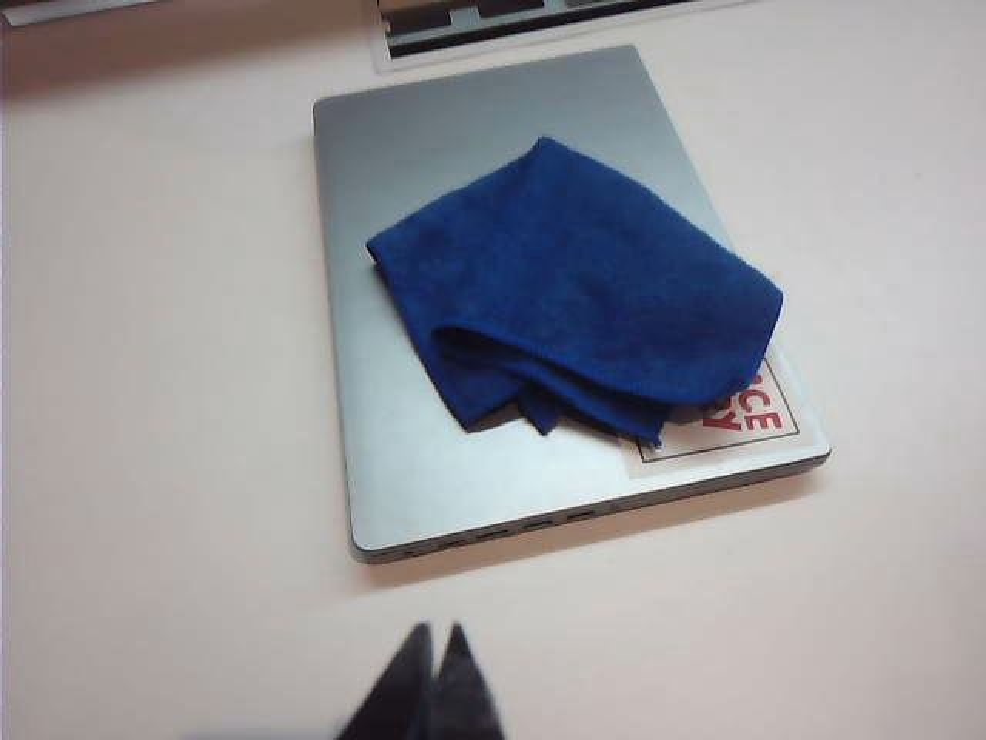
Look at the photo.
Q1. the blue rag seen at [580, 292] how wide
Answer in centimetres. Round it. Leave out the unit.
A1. 16

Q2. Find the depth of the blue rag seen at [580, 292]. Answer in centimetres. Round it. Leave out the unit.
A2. 35

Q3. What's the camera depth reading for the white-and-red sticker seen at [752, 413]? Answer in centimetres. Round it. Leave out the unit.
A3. 34

